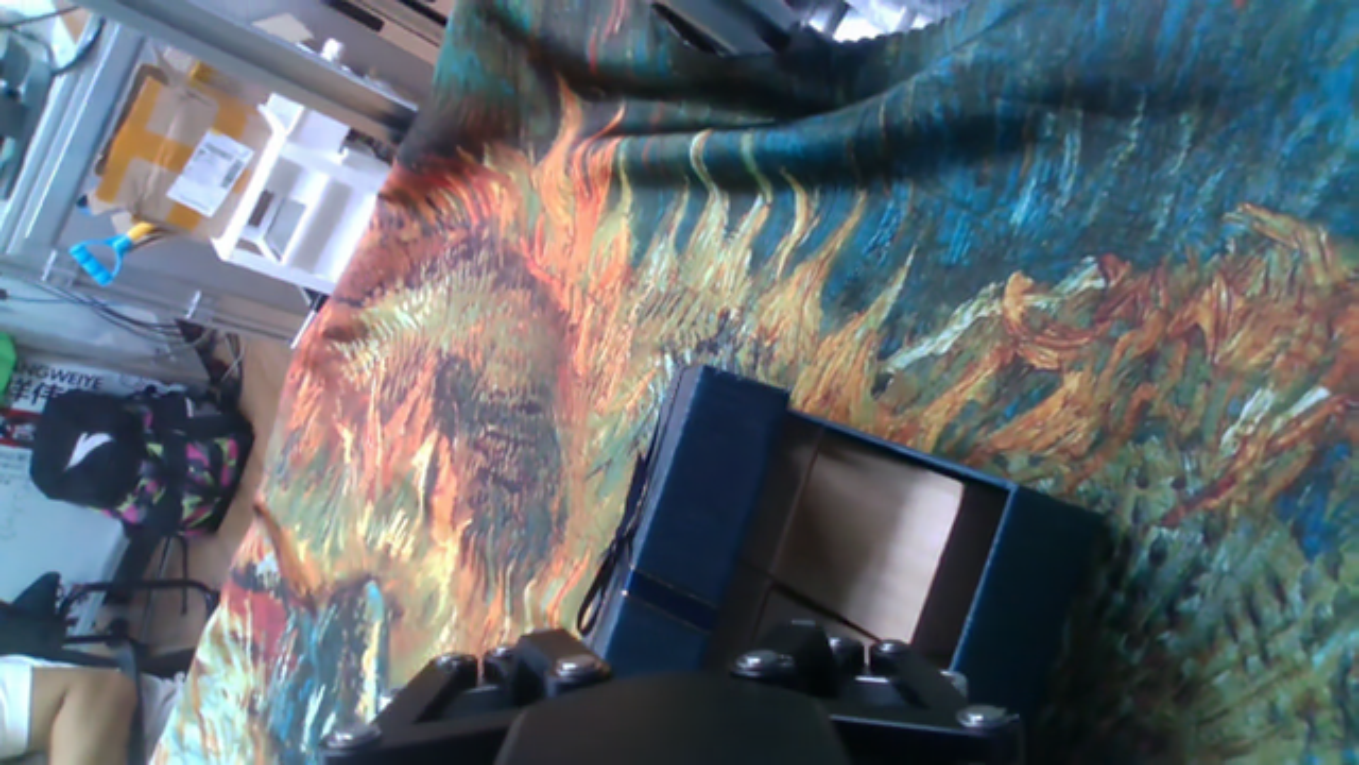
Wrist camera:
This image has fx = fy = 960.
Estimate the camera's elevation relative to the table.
The camera is at 0.351 metres.
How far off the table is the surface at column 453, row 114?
Its height is 0.045 metres.
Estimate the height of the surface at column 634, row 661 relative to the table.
Its height is 0.119 metres.
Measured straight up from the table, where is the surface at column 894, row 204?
Its height is 0.000 metres.
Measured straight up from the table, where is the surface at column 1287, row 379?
Its height is 0.000 metres.
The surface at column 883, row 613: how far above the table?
It's 0.059 metres up.
